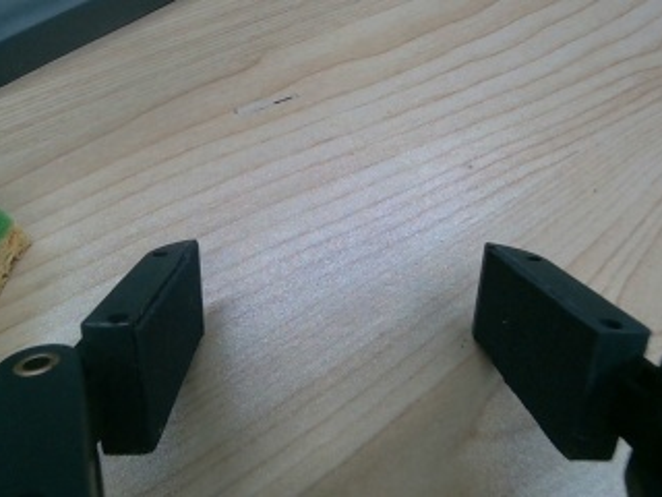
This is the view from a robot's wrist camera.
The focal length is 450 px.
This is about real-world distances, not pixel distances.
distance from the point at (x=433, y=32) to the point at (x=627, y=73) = 6.6 cm
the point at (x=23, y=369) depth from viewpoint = 6.0 cm
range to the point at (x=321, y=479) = 9.2 cm
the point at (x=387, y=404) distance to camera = 10.0 cm
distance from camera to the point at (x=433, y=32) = 16.4 cm
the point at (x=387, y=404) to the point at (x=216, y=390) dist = 3.8 cm
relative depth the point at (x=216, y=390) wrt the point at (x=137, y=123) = -3.6 cm
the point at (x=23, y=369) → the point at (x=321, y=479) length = 6.0 cm
